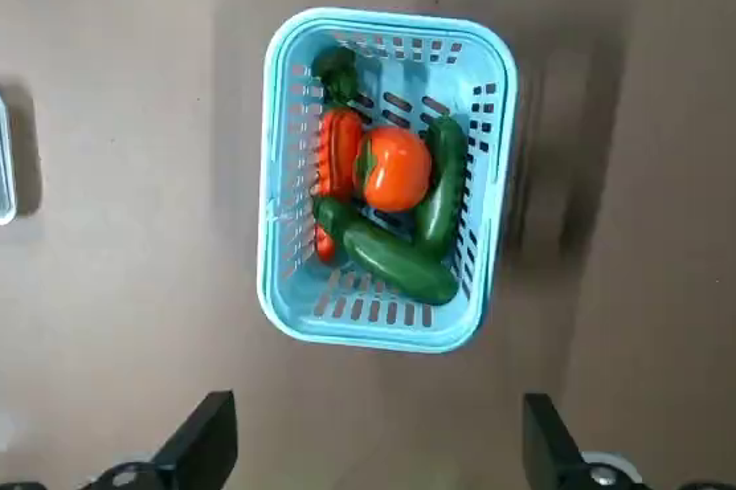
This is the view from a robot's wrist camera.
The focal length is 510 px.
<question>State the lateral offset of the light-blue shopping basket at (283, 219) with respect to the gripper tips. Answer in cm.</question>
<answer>10.4 cm left to line up with the light-blue shopping basket at (283, 219).</answer>
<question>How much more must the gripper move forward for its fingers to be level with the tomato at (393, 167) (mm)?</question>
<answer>About 333 mm along the axis.</answer>
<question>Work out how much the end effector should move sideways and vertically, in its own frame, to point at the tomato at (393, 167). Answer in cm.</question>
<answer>To line the gripper up with the tomato at (393, 167) in its own frame, it should move 0.8 cm left and 6.6 cm up.</answer>
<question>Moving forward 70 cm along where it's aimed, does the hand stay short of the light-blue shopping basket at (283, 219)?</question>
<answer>No.</answer>
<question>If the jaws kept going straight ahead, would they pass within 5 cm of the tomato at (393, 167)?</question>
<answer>No.</answer>
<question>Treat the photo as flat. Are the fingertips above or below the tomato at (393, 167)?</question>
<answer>In the photo, the fingertips are below the tomato at (393, 167).</answer>
